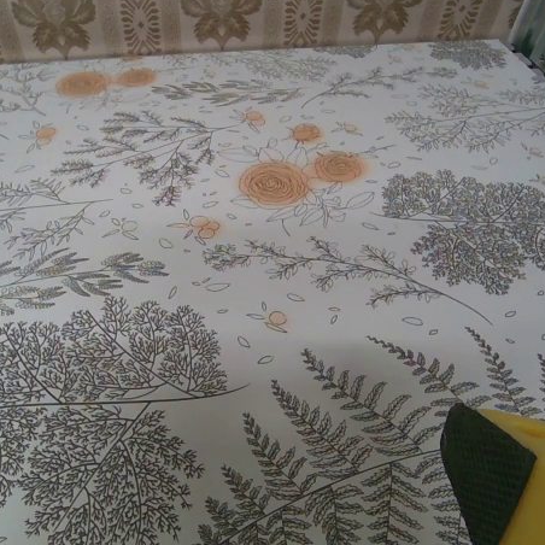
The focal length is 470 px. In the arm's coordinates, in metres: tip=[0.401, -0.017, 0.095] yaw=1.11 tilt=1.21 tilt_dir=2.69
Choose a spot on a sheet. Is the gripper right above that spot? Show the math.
Sheet: at (211, 285)
Spot straight below the gripper: (226, 539)
Error right in the picture ≈ -0.004 m
Error up in the picture ≈ 0.106 m
Picture right, in the arm's axes = (cos(yaw), sin(yaw)) = (cos(1.11), sin(1.11)) = (0.445, 0.896)
Picture up, in the arm's axes = (-sin(yaw), cos(yaw)) = (-0.896, 0.445)
Move = error right × picture right + error up × picture up = -0.004 × (0.445, 0.896) + 0.106 × (-0.896, 0.445) = (-0.097, 0.044) m
New position = tip + move = (0.401, -0.017) + (-0.097, 0.044) = (0.304, 0.027) m
Distance to move = √((-0.097)² + 0.044²) = 0.107 m
Lined up (within 0.02 m)? 0.107 ≥ 0.02, so no
